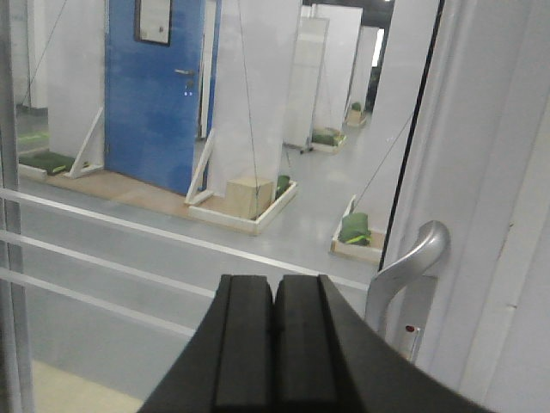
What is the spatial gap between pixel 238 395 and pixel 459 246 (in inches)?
16.00

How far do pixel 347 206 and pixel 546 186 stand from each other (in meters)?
0.188

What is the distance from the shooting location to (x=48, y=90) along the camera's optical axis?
0.571 metres

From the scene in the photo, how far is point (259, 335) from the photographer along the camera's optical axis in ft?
0.294

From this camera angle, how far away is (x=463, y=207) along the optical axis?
419 mm

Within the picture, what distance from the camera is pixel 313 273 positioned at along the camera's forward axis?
51.6 centimetres

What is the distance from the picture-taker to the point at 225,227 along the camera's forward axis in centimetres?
52.0

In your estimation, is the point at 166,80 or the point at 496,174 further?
the point at 166,80

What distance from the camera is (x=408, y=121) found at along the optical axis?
0.431 metres

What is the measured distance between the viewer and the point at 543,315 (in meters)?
0.431

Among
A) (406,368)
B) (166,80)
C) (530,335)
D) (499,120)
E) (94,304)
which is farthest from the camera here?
(94,304)

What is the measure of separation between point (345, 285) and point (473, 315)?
13.3cm

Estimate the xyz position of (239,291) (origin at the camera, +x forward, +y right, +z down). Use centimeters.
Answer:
(10.6, -0.8, 2.5)

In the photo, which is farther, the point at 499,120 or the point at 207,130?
the point at 207,130

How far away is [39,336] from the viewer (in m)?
0.696

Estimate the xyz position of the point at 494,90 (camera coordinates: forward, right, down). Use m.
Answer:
(0.390, 0.201, -0.091)

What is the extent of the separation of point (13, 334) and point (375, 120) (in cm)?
66.6

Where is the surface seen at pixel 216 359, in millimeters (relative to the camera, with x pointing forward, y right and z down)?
(82, -11, 32)

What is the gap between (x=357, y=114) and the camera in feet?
1.454

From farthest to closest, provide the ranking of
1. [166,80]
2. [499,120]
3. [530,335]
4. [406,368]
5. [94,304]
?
[94,304] → [166,80] → [530,335] → [499,120] → [406,368]

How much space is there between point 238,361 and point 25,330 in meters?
0.779

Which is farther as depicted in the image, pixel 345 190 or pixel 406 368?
pixel 345 190

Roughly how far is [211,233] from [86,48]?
27.8cm
